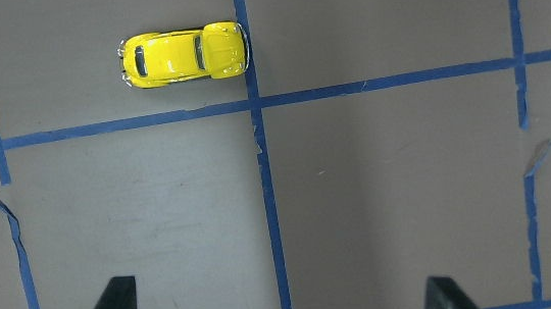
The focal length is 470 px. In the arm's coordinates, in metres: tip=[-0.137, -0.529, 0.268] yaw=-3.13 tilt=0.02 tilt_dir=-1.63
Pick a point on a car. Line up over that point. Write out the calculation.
Car: at (184, 55)
Going straight down, the gripper lands at: (255, 152)
Offset right in the picture ≈ -0.059 m
Offset up in the picture ≈ 0.090 m
Picture right, in the arm's axes = (cos(yaw), sin(yaw)) = (cos(-3.13), sin(-3.13)) = (-1.000, -0.012)
Picture up, in the arm's axes = (-sin(yaw), cos(yaw)) = (0.012, -1.000)
Move = offset right · picture right + offset up · picture up = -0.059 · (-1.000, -0.012) + 0.090 · (0.012, -1.000) = (0.060, -0.089) m
New position = tip + move = (-0.137, -0.529) + (0.060, -0.089) = (-0.077, -0.618) m
Distance to move = √(0.060² + (-0.089)²) = 0.107 m
Lined up to begin with (within 0.02 m)? 0.107 ≥ 0.02, so no
